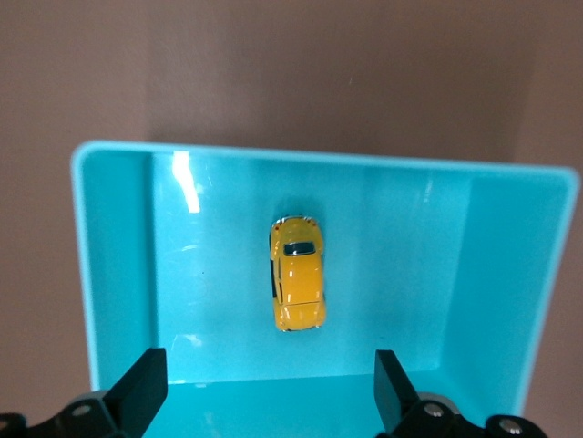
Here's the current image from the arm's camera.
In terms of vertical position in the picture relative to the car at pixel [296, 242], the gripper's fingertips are further down.
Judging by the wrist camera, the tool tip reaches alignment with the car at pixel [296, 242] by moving up.
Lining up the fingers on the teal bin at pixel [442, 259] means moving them 0.16 meters to the right and 0.01 meters up.
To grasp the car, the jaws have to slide right.
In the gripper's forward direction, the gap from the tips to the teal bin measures 0.19 meters.
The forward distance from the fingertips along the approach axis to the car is 0.12 meters.
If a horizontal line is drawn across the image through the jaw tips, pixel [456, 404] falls below it.
